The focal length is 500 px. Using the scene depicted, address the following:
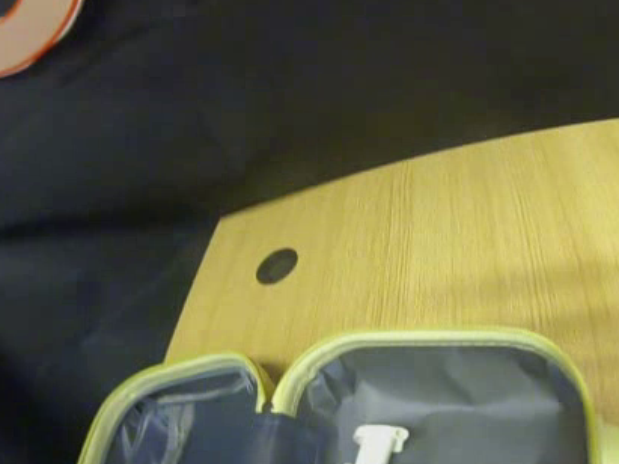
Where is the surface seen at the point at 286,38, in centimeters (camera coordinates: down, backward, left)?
(-20.2, -40.7, 2.5)

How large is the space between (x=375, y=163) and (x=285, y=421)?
35.1cm

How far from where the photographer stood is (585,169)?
17.04 inches

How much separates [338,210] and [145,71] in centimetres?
28.7

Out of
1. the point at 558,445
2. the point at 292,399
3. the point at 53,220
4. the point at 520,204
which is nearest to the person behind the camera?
the point at 558,445

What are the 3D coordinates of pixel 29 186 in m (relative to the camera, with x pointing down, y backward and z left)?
(-0.087, -0.523, 0.340)

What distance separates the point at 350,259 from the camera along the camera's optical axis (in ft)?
1.661

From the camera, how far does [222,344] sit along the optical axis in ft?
1.714

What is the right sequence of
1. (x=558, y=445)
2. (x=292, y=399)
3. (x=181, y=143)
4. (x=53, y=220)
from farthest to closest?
1. (x=53, y=220)
2. (x=181, y=143)
3. (x=292, y=399)
4. (x=558, y=445)

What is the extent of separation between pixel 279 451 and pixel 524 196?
0.351 m

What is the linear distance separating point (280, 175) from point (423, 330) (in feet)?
1.019

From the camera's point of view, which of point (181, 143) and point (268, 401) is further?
point (181, 143)

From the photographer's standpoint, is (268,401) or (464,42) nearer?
(268,401)

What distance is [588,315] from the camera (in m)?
0.323

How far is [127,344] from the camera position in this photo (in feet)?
2.496

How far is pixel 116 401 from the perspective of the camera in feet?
1.353

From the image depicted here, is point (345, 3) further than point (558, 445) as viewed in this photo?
Yes

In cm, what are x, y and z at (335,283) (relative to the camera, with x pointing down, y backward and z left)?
(6.0, -49.2, -2.6)

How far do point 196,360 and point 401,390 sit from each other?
18.2 cm

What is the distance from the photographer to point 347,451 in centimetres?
32.3

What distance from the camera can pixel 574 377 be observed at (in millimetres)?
229

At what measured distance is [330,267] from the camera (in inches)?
20.27

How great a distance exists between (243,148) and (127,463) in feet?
1.250
